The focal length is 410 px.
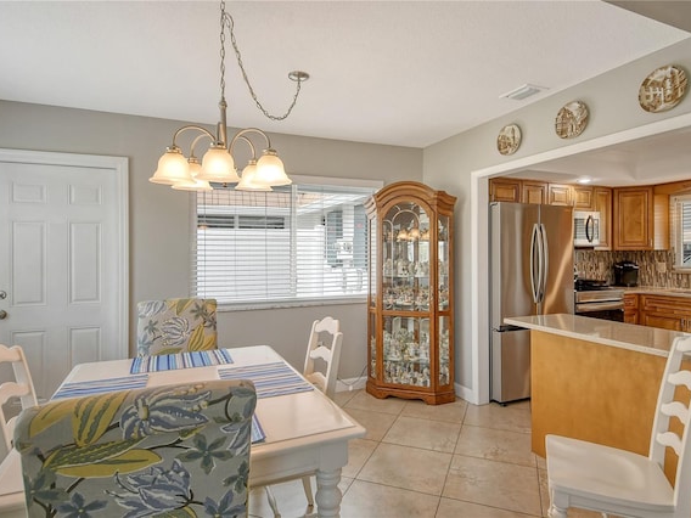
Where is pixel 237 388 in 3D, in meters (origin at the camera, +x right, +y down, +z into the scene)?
(-0.25, 0.30, 0.97)

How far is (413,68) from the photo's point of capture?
2.53 m

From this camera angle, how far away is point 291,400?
5.60ft

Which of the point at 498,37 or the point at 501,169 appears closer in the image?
the point at 498,37

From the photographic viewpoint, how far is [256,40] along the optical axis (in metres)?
2.19

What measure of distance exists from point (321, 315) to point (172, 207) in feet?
5.48

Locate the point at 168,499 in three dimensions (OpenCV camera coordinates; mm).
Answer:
(-400, 543, 932)

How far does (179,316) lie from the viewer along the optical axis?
8.76 feet

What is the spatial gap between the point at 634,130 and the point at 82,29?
303 centimetres

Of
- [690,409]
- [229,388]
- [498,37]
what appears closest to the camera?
[229,388]

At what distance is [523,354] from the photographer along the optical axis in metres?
3.85

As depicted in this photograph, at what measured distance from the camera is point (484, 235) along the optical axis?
3772 mm

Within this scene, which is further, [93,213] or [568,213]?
[568,213]

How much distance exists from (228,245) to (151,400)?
2.93 m

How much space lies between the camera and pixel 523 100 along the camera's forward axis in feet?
9.99

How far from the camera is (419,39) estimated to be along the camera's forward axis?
86.2 inches

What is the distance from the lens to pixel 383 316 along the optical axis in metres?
3.97

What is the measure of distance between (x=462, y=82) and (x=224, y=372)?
233 cm

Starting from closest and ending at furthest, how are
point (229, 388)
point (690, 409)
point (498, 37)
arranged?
1. point (229, 388)
2. point (690, 409)
3. point (498, 37)

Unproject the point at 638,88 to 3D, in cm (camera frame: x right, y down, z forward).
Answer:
(168, -98, 240)

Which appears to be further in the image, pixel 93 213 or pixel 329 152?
pixel 329 152

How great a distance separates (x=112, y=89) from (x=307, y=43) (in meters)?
1.51

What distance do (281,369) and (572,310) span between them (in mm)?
3210
